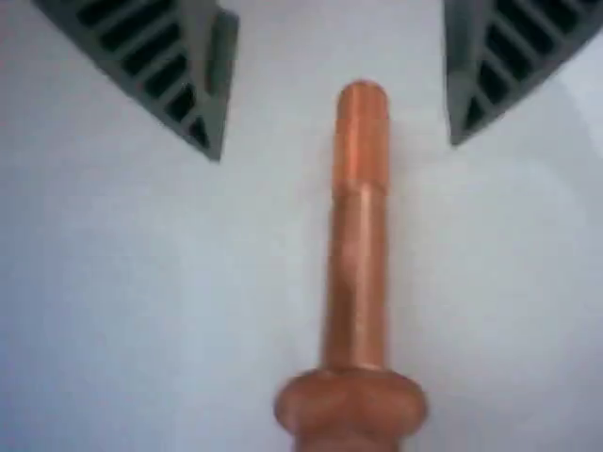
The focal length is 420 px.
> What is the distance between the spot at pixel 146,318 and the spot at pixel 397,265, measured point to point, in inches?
roughly 5.0 in
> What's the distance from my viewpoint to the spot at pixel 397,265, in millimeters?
roughly 197 mm
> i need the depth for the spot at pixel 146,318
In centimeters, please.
roughly 21.5 cm
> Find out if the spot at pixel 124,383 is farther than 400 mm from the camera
no
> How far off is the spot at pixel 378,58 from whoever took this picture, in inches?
roughly 5.8 in
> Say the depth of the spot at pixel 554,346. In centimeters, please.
roughly 22.9 cm
